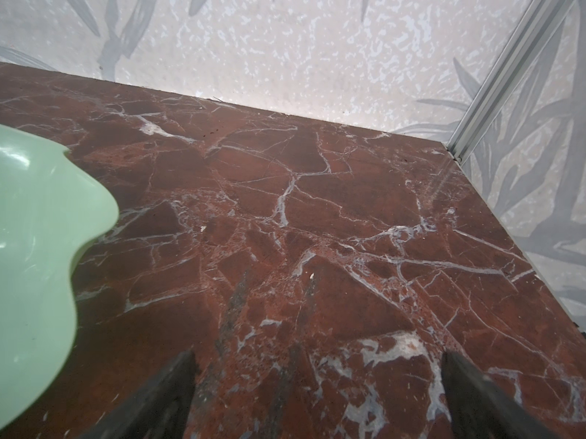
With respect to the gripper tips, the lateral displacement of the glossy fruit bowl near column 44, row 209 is 16.3 centimetres to the left.
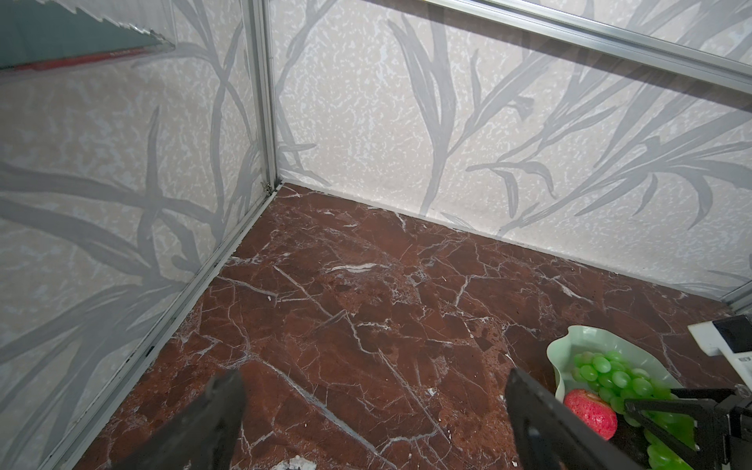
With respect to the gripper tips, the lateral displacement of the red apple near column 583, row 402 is 28.3 centimetres to the right.
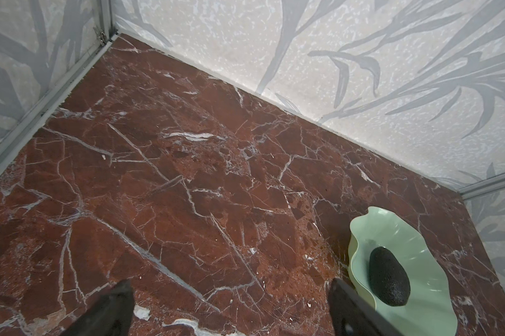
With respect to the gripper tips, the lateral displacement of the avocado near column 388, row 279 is 28.2 centimetres to the right.
